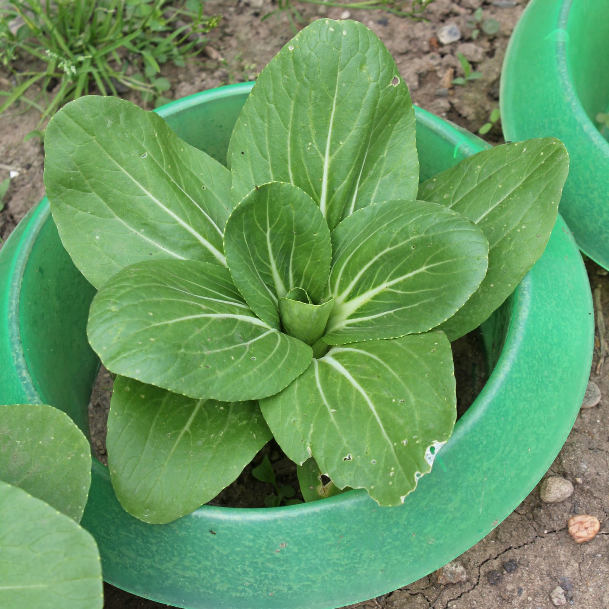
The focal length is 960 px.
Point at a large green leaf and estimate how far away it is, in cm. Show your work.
Position in the image: (190, 333)
Edge pixels: (93, 300), (301, 371)
Apparent size = √((301 − 93)² + (371 − 300)²) = 220 px
Actual size ≈ 10.3 cm
Depth = focal length × actual size / apparent size = 960 × 10.3 / 220 = 44.9 cm
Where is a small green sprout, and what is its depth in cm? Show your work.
Position in the image: (272, 479)
Edge pixels: (259, 465), (289, 505)
Apparent size = √((289 − 259)² + (505 − 465)²) = 50 px
Actual size ≈ 3.0 cm
Depth = focal length × actual size / apparent size = 960 × 3.0 / 50 = 57.6 cm
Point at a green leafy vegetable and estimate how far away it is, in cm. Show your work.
Position in the image: (290, 274)
Edge pixels: (111, 369), (553, 139)
Apparent size = √((553 − 111)² + (369 − 139)²) = 498 px
Actual size ≈ 25.6 cm
Depth = focal length × actual size / apparent size = 960 × 25.6 / 498 = 49.3 cm
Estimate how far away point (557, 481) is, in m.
0.626
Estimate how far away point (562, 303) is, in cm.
52.1
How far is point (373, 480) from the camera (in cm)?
44.6
